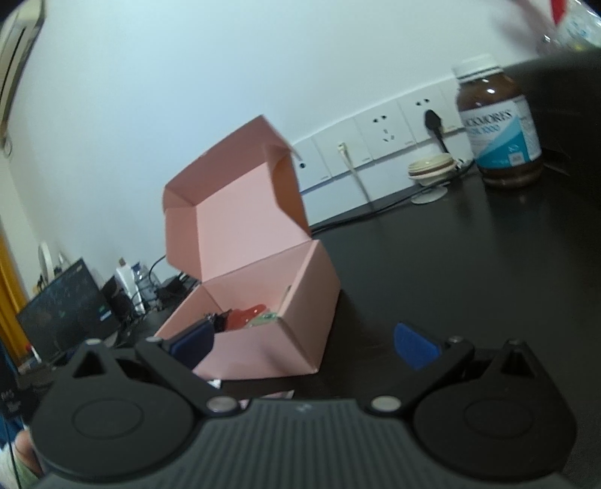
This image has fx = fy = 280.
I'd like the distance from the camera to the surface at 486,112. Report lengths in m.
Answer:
0.232 meters
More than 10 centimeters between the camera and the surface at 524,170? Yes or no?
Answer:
Yes
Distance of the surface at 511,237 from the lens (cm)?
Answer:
20.2 centimeters
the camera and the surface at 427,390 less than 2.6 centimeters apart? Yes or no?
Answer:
No
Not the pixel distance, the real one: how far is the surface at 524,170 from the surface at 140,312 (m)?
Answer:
0.990 meters
